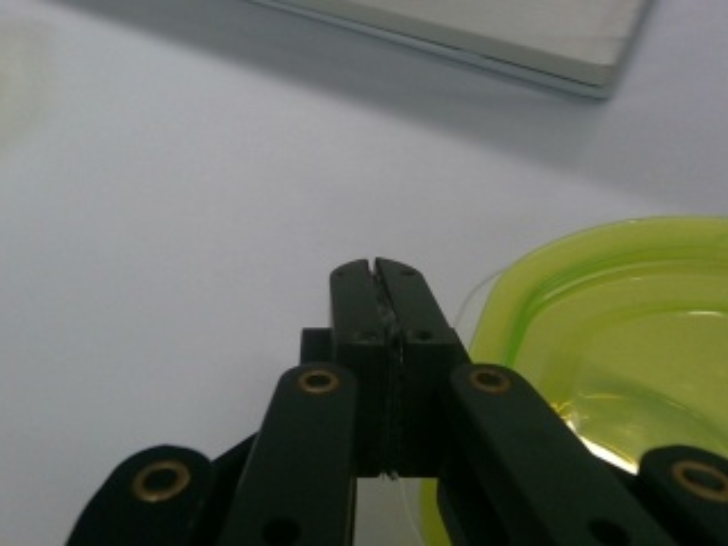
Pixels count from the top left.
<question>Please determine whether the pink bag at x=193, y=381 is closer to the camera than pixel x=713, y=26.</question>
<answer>I can't see the pink bag here.</answer>
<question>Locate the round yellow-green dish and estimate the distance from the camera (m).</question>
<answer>x=665, y=342, 0.148m</answer>
